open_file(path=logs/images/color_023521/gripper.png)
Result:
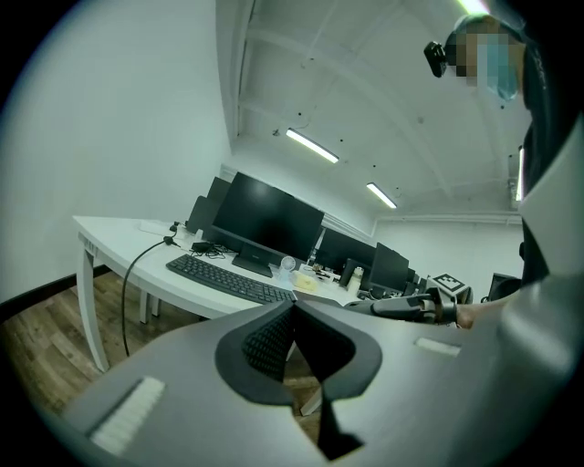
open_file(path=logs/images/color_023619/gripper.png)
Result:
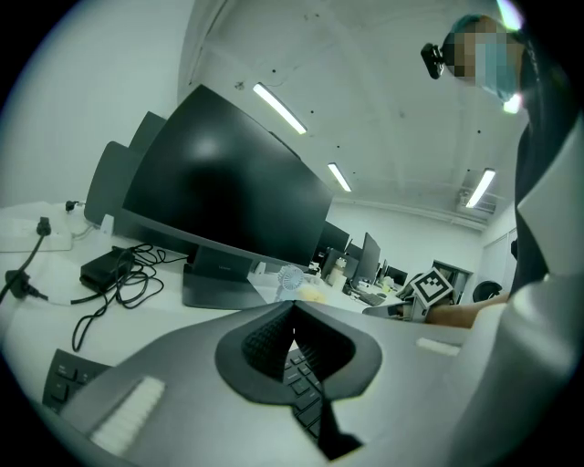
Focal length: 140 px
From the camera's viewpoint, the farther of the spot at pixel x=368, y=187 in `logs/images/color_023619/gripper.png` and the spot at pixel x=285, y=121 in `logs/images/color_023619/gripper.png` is the spot at pixel x=368, y=187 in `logs/images/color_023619/gripper.png`.
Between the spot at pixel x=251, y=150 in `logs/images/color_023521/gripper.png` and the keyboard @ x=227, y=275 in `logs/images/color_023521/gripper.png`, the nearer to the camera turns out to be the keyboard @ x=227, y=275 in `logs/images/color_023521/gripper.png`.
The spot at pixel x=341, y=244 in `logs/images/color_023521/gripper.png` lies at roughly 4.3 ft from the camera.
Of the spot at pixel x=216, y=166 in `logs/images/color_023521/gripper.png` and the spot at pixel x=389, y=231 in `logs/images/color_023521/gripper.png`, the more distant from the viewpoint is the spot at pixel x=389, y=231 in `logs/images/color_023521/gripper.png`.
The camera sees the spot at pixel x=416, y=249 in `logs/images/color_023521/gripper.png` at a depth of 10.6 ft.
